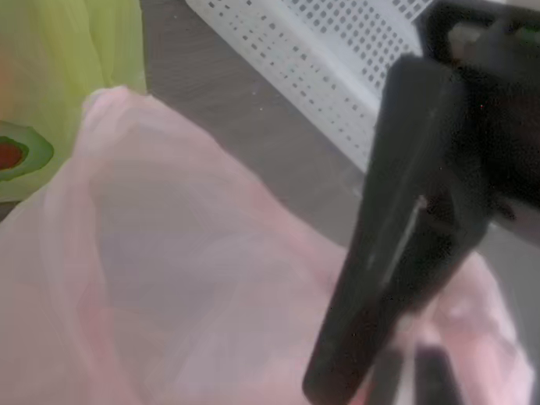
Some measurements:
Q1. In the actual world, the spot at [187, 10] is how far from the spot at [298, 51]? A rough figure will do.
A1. 12 cm

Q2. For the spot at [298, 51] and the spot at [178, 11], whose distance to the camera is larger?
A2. the spot at [178, 11]

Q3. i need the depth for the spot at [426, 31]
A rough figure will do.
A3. 13 cm

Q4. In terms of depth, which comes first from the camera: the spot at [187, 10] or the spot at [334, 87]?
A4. the spot at [334, 87]

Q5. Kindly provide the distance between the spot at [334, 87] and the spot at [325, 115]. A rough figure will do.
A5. 5 cm

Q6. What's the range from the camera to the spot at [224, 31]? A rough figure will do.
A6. 42 cm

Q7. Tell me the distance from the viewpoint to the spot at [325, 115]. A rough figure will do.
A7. 42 cm

